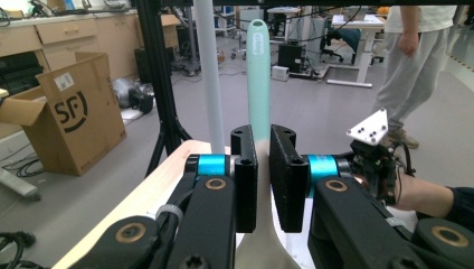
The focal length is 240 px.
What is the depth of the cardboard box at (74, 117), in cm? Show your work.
Real span: about 64.1 cm
Opposite edges: (43, 74), (102, 156)
Span in pixels = sqrt((102 - 43)^2 + (156 - 74)^2) = 101 px
Depth = focal length * real span / span in pixels = 240 * 64.1 / 101 = 152.3 cm
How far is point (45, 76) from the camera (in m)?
1.275
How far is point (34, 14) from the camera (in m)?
2.267
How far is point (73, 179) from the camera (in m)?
1.529
